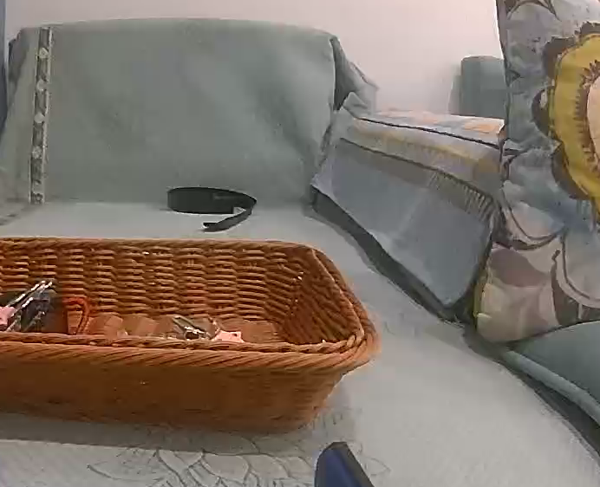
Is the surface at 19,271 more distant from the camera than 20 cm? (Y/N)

Y

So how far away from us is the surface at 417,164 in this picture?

about 75.0 cm

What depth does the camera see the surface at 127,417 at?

about 26.4 cm

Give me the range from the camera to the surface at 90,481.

about 21.5 cm

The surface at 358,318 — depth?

about 28.4 cm

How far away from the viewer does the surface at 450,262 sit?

about 57.4 cm

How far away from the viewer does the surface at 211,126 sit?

about 117.6 cm

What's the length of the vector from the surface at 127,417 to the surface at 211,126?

about 98.6 cm

